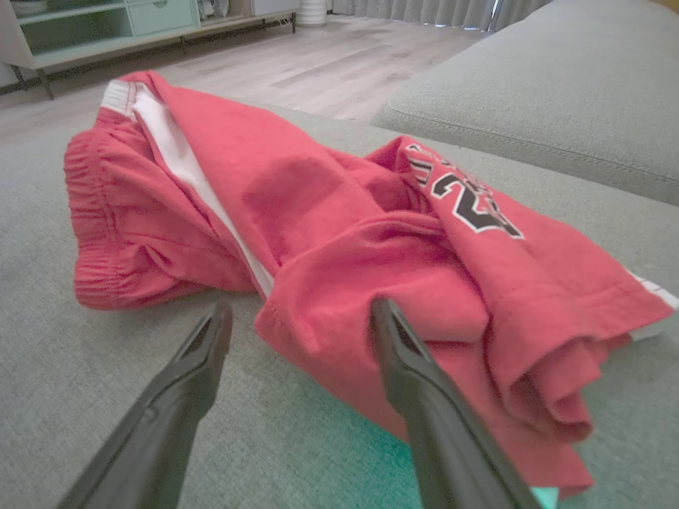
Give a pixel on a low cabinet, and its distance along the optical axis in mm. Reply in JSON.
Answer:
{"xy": [76, 29], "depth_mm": 1667}

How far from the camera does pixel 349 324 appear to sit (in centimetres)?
10.6

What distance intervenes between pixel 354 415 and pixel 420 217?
7.6 cm

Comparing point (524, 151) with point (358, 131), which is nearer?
point (358, 131)

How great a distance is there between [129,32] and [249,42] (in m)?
0.96

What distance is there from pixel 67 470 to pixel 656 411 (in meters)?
0.22

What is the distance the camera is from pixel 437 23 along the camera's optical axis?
3.32 meters

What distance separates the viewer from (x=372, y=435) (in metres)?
0.12

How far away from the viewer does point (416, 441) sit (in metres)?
0.07

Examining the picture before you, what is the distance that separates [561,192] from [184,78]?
2068 mm

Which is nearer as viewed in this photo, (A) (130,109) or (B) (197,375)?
(B) (197,375)

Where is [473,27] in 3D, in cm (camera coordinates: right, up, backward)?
(112.4, 192.3, -320.7)

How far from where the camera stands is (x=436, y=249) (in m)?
0.13

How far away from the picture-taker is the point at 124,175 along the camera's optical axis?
0.446 ft

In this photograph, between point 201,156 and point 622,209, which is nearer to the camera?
point 201,156

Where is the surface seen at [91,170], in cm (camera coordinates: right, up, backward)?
(-10.4, 3.6, -13.7)

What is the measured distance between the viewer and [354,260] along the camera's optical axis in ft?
0.40

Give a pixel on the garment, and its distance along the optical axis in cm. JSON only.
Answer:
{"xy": [353, 233], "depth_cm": 12.1}

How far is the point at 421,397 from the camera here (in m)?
0.07
